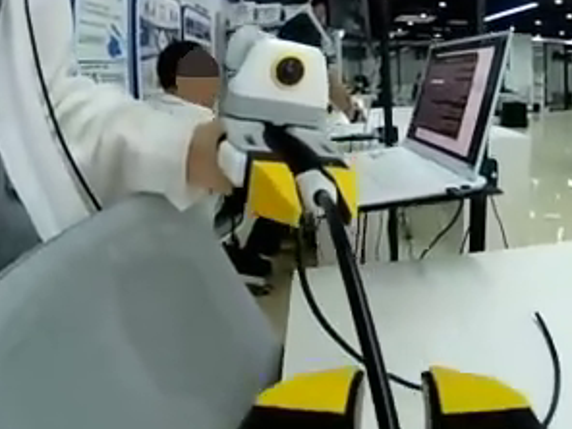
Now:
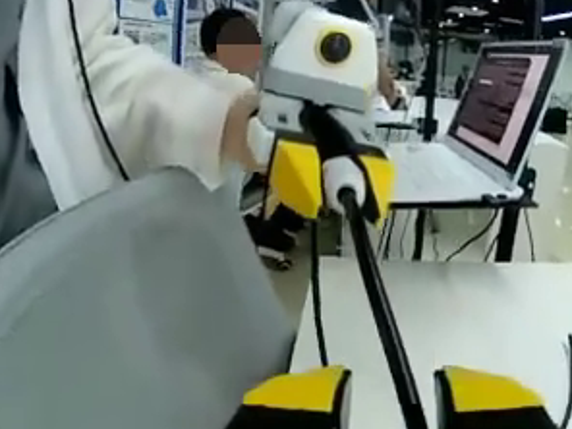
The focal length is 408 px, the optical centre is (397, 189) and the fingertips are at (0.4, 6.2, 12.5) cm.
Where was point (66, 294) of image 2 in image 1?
[58, 318]
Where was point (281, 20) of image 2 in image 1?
[235, 48]
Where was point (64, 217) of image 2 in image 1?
[49, 245]
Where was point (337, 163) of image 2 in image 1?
[307, 175]
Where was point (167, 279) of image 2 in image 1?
[152, 299]
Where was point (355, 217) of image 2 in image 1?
[332, 215]
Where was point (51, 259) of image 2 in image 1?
[41, 284]
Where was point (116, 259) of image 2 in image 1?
[102, 282]
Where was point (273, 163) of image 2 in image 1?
[249, 180]
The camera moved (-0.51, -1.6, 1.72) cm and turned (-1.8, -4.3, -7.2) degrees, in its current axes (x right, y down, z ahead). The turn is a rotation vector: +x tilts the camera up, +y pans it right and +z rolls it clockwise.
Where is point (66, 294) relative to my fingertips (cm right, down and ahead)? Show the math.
Match in image 1: (58, 318)
Lens distortion: too large to triangulate
Depth ≈ 19.8 cm
Right of the camera ≈ -22.0 cm
Down from the camera ≈ 7.0 cm
From the fingertips = (right, down, depth) - fingertips = (-22.0, 7.0, 19.8) - (0.4, 6.2, 12.5) = (-22.4, 0.8, 7.3) cm
Would the fingertips close on that exact spot? no
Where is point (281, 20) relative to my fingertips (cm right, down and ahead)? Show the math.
Match in image 1: (235, 48)
Lens distortion: too large to triangulate
Depth ≈ 26.0 cm
Right of the camera ≈ -8.1 cm
Down from the camera ≈ -11.8 cm
From the fingertips = (right, down, depth) - fingertips = (-8.1, -11.8, 26.0) - (0.4, 6.2, 12.5) = (-8.5, -18.0, 13.5) cm
Would the fingertips close on that exact spot? no
